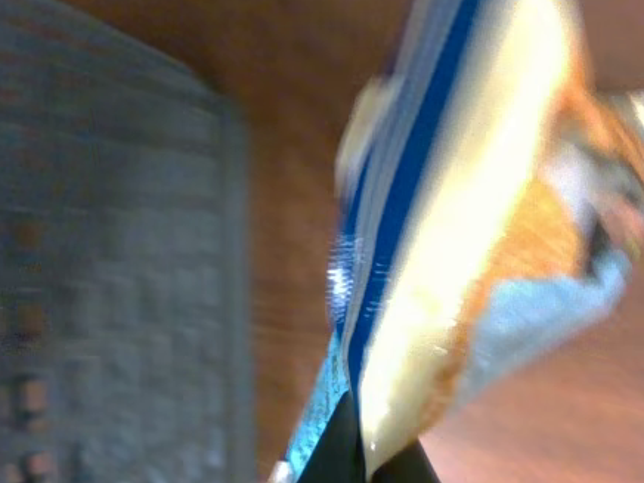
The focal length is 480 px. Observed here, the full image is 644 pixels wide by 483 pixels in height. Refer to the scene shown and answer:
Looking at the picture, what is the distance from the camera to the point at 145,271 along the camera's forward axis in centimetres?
28.5

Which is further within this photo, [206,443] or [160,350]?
[206,443]

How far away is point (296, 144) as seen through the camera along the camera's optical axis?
354 millimetres

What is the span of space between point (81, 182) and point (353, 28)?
0.194 metres

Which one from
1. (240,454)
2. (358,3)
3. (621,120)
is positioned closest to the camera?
(621,120)

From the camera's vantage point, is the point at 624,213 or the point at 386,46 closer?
the point at 624,213

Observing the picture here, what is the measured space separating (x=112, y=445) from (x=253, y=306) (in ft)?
0.462

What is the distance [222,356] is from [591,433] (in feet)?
0.777

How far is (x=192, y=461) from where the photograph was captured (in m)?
0.317

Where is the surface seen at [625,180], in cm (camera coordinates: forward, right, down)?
(22.5, 15.2, -3.0)

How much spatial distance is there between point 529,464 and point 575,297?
100mm

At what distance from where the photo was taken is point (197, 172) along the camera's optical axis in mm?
324

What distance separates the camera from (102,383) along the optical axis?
0.260 meters

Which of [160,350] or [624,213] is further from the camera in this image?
[160,350]

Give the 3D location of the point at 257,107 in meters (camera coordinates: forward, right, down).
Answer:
(0.376, -0.048, -0.103)

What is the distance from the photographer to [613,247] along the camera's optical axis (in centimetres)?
23.1

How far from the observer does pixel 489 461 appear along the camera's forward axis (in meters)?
0.272

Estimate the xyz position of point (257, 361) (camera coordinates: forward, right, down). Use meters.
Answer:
(0.378, -0.049, 0.093)

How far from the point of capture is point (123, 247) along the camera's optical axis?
0.897 ft

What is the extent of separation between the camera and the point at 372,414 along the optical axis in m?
0.080

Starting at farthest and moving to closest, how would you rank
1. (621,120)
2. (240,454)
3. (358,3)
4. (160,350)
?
(240,454)
(358,3)
(160,350)
(621,120)

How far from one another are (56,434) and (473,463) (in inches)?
8.77

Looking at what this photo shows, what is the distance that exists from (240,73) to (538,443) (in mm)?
334
